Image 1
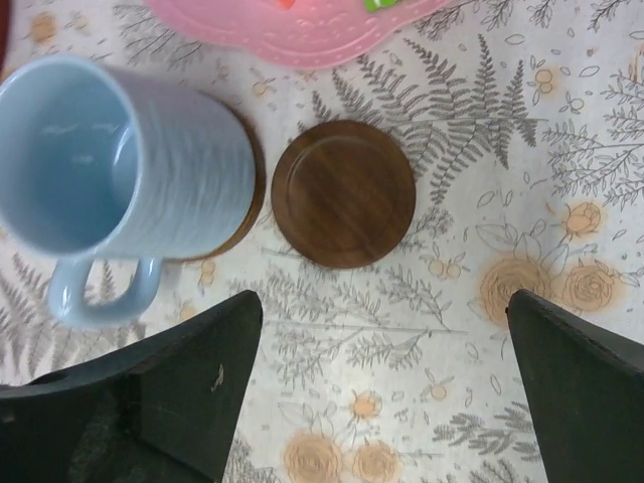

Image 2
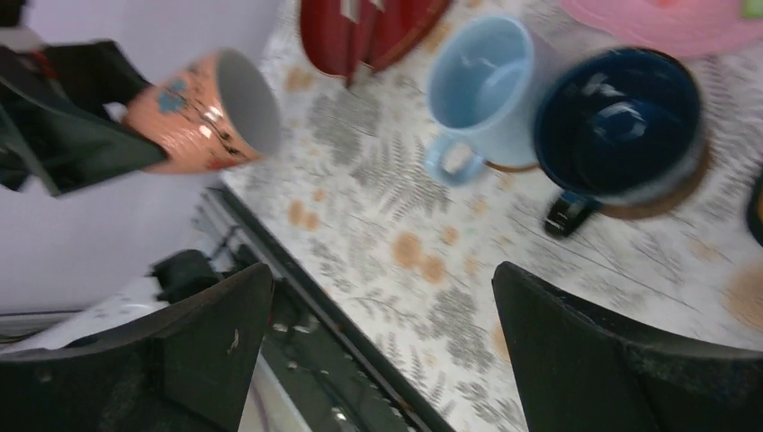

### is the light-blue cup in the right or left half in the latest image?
right

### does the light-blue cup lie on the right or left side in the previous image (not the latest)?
left

